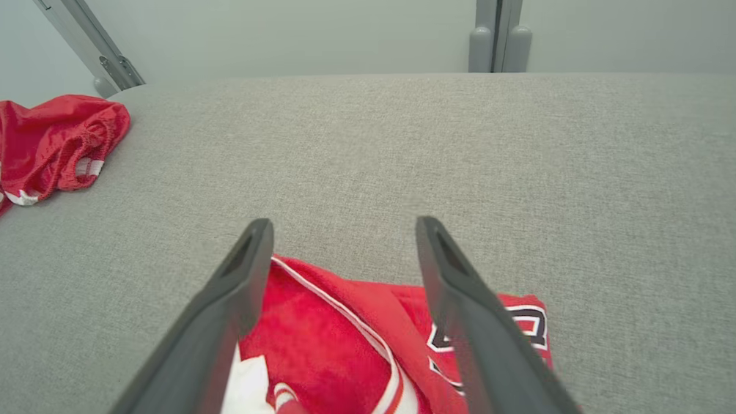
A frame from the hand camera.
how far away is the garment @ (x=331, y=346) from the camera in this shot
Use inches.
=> Roughly 8.2 in
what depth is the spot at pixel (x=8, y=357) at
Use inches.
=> Roughly 11.4 in
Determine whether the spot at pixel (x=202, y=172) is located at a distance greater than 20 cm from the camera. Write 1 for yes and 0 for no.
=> 1
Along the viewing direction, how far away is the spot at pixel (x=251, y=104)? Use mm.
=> Roughly 443 mm
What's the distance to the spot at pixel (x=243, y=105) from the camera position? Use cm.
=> Roughly 44.7 cm
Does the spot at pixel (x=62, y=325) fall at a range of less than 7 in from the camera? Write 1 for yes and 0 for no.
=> 0
